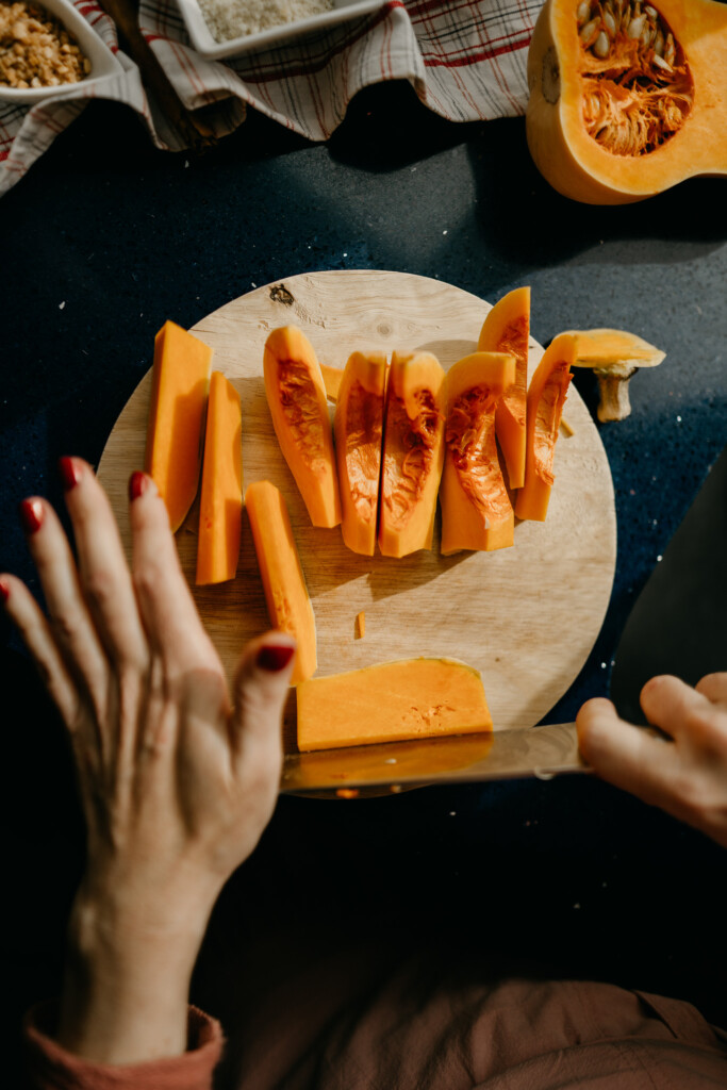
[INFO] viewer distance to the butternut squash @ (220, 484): 44.9 cm.
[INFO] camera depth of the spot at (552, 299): 54.6 cm.
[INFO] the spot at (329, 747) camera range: 43.6 cm.
